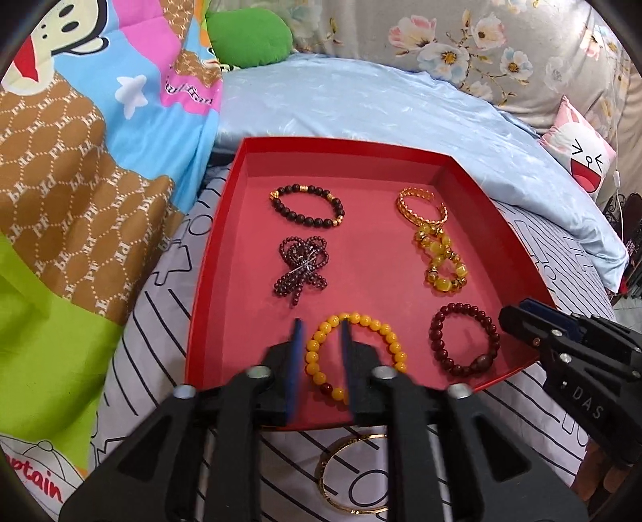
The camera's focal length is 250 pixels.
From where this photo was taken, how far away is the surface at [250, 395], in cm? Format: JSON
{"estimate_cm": 6.6}
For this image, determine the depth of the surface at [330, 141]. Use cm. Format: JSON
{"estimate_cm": 23.1}
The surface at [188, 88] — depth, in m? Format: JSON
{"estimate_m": 0.280}
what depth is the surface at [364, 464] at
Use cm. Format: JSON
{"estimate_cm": 10.4}
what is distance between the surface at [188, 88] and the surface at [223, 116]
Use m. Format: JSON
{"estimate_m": 0.114}
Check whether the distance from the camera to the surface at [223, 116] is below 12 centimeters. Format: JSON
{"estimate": false}
